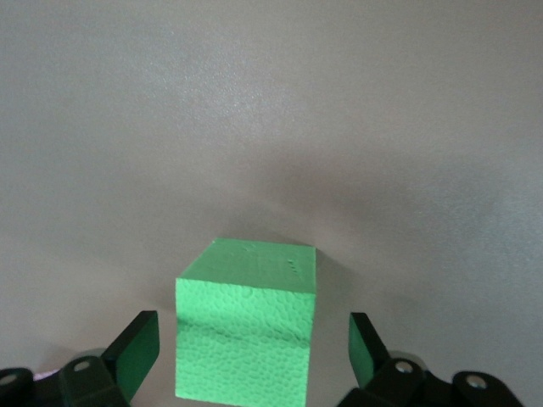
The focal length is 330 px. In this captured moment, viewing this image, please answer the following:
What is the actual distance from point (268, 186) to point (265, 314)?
0.250 ft

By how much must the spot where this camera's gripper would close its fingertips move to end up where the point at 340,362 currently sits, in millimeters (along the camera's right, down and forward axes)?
(52, 35, 41)

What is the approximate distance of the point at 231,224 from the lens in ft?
0.642

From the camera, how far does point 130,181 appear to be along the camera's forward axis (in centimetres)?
19.8

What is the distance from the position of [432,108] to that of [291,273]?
113 millimetres

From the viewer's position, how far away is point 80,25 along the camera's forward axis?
0.183 meters

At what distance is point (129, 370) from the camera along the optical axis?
12.1 centimetres

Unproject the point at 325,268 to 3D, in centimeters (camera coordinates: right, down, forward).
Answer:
(3.0, 3.6, 19.5)

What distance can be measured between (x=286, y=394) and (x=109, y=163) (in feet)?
0.525

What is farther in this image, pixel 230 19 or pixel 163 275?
pixel 163 275

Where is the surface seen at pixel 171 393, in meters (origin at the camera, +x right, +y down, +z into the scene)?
(-0.070, 0.128, 0.224)

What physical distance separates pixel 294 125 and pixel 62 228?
0.161 m

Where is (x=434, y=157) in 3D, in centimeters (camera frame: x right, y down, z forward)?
(8.7, -2.7, 17.6)

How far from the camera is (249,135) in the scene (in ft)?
0.606

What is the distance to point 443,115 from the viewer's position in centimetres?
17.2

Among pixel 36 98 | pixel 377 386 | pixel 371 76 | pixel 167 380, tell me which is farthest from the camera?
pixel 167 380

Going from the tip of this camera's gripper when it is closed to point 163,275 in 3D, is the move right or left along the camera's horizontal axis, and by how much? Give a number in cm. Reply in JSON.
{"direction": "left", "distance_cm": 6.0}

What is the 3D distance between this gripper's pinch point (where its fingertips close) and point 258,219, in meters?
0.062

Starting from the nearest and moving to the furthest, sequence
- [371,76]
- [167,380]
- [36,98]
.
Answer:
[371,76] < [36,98] < [167,380]

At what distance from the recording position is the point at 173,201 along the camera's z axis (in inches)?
7.76

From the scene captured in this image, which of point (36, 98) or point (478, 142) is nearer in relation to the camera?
point (478, 142)

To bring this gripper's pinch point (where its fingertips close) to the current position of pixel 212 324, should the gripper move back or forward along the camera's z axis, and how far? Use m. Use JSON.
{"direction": "back", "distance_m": 0.022}

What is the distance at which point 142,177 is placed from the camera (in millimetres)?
196

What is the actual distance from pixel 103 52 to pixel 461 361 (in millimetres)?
277

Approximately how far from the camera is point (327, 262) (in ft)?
0.636

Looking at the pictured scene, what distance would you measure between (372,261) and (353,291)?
0.022 metres

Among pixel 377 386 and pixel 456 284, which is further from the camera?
pixel 456 284
